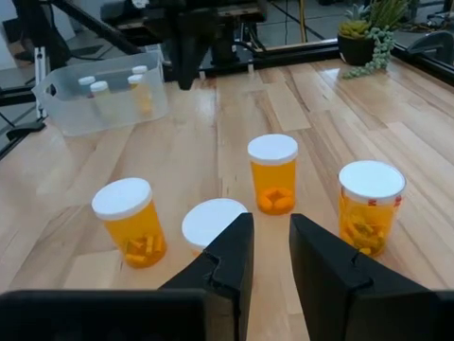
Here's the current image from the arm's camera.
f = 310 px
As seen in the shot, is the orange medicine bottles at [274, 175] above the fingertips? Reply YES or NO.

YES

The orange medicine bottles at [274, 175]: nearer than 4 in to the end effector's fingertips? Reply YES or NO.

NO

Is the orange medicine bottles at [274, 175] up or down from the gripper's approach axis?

down

